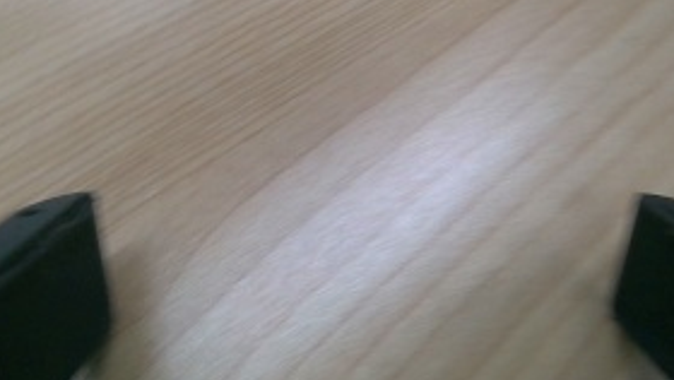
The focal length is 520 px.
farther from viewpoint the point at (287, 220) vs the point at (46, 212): The point at (287, 220).
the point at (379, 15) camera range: 128 mm.
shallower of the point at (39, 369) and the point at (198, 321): The point at (39, 369).
